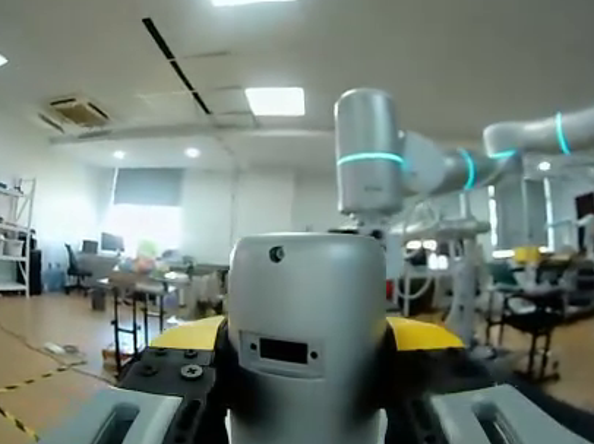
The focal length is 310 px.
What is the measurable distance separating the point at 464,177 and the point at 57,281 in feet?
19.35

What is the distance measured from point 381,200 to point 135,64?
9.612 feet

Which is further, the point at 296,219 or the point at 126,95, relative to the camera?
the point at 296,219

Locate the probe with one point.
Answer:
(307, 412)

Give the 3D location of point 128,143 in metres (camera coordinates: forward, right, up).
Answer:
(4.125, -2.597, 1.123)

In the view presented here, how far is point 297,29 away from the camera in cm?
203.7

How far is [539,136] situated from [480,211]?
487.7 cm

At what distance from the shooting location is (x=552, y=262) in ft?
8.89

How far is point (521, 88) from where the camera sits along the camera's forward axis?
7.867 ft

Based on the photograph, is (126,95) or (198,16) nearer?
(198,16)

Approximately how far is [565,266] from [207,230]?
5.32 m

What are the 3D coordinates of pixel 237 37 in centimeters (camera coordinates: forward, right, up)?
(211.0, -49.0, 145.0)

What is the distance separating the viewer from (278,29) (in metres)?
2.03

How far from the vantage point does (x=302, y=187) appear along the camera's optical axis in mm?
5208

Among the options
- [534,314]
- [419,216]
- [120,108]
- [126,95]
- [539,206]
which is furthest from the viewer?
[539,206]

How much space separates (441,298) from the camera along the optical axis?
424.1cm

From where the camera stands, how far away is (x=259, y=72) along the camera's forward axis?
2651 mm

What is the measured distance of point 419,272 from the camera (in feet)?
14.27
